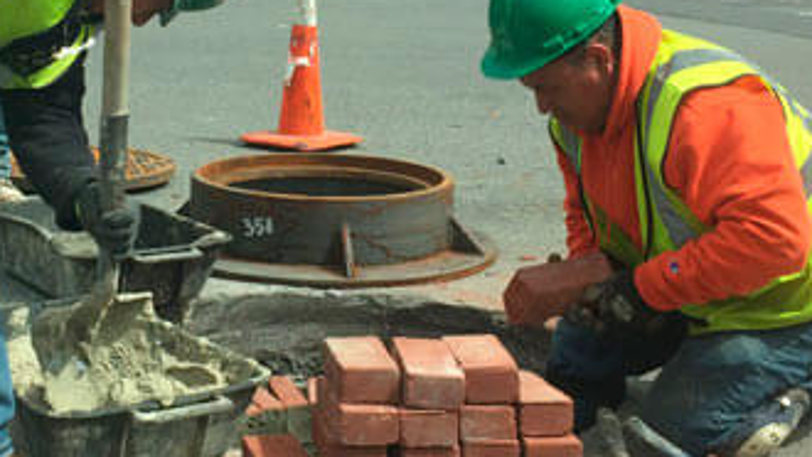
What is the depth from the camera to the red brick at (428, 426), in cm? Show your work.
Opposite edges: (399, 428), (458, 429)
Real size across the line of sight: about 14.3 cm
Apparent size = sqrt((458 - 399)^2 + (429 - 428)^2) = 59 px
Focal length: about 1310 px
Depth = focal length * real size / apparent size = 1310 * 14.3 / 59 = 317.5 cm
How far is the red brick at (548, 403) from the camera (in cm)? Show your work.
Opposite edges: (532, 372), (532, 437)
Real size across the line of sight: about 16.0 cm
Apparent size = 437 - 372 = 65 px
Depth = focal length * real size / apparent size = 1310 * 16.0 / 65 = 322.5 cm
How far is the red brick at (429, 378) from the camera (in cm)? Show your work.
Opposite edges: (428, 338), (428, 409)
Real size across the line of sight: about 17.0 cm
Apparent size = 409 - 338 = 71 px
Depth = focal length * real size / apparent size = 1310 * 17.0 / 71 = 313.7 cm
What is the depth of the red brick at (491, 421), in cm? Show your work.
Opposite edges: (458, 424), (516, 423)
Real size across the line of sight: about 14.1 cm
Apparent size = sqrt((516 - 458)^2 + (424 - 423)^2) = 58 px
Depth = focal length * real size / apparent size = 1310 * 14.1 / 58 = 318.5 cm
